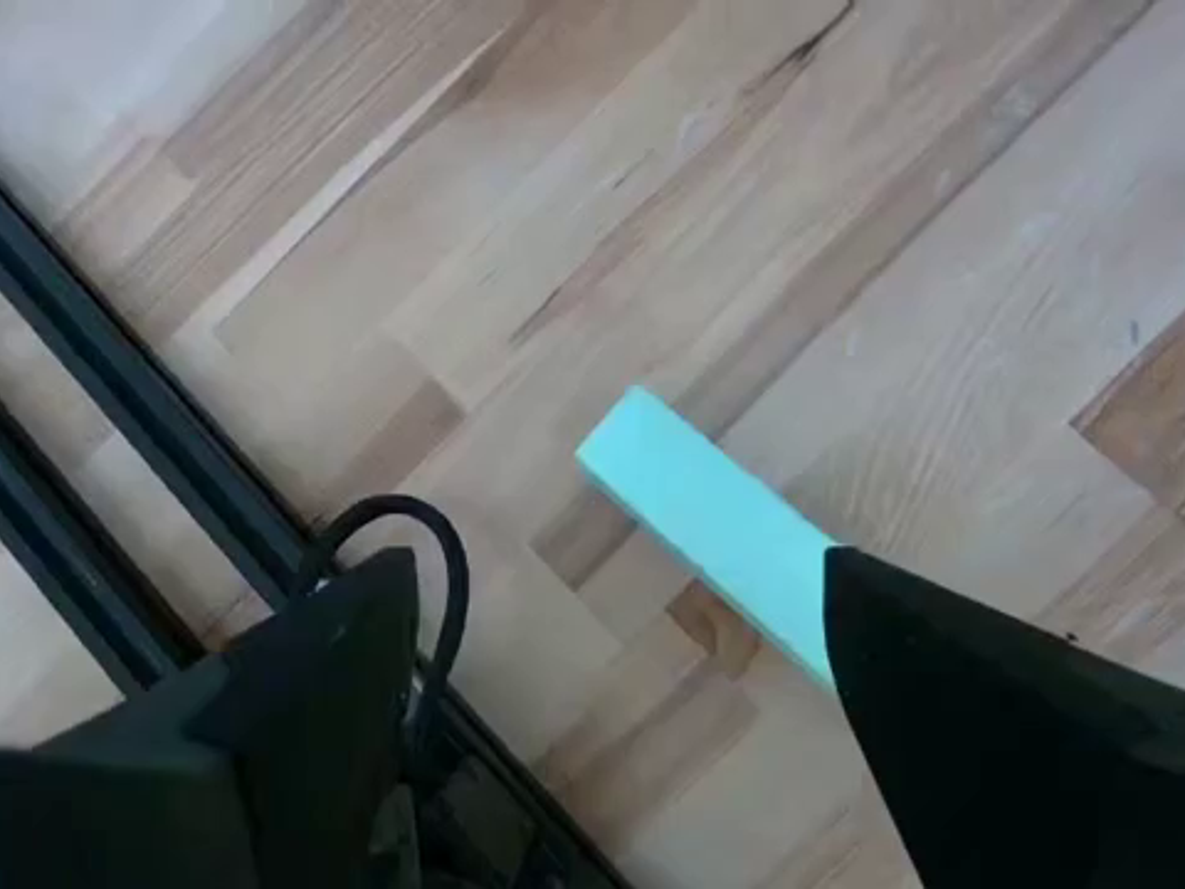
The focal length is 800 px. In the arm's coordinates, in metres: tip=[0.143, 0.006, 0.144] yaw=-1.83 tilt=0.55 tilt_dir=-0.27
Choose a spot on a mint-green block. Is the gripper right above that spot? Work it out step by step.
Mint-green block: at (707, 534)
Where the gripper would land: (582, 602)
Error right in the picture: about 0.030 m
Error up in the picture: about 0.016 m
Picture right, in the arm's axes = (cos(yaw), sin(yaw)) = (cos(-1.83), sin(-1.83)) = (-0.256, -0.967)
Picture up, in the arm's axes = (-sin(yaw), cos(yaw)) = (0.967, -0.256)
Move = error right * picture right + error up * picture up = 0.030 * (-0.256, -0.967) + 0.016 * (0.967, -0.256) = (0.008, -0.033) m
Goal = tip + move = (0.143, 0.006) + (0.008, -0.033) = (0.151, -0.027) m
Length of the move = sqrt(0.008^2 + (-0.033)^2) = 0.034 m
Lined up (within 0.02 m)? 0.034 >= 0.02, so no
